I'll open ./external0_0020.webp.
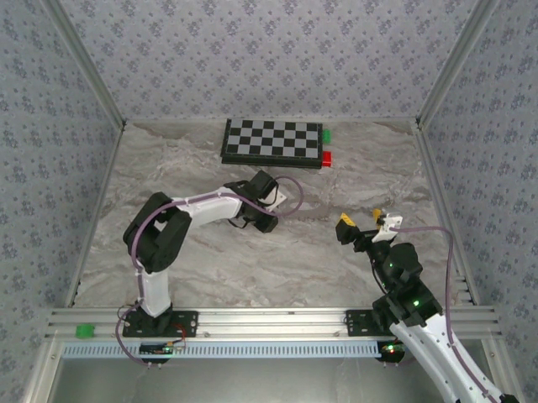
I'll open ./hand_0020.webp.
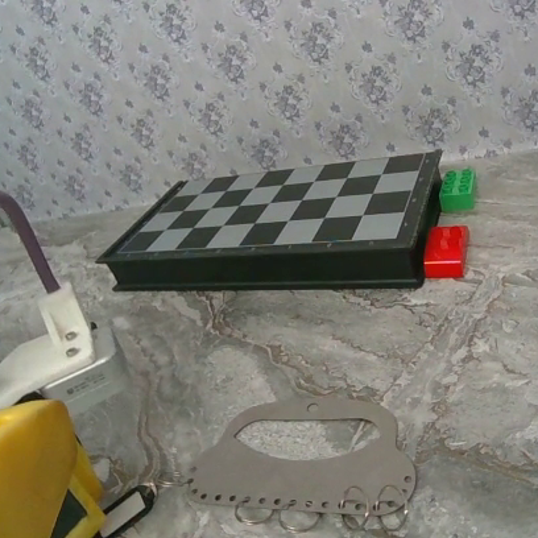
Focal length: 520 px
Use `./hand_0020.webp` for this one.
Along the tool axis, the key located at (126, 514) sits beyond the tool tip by 14.9 cm.
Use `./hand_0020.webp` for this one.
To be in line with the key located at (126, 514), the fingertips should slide 12.7 cm to the left.
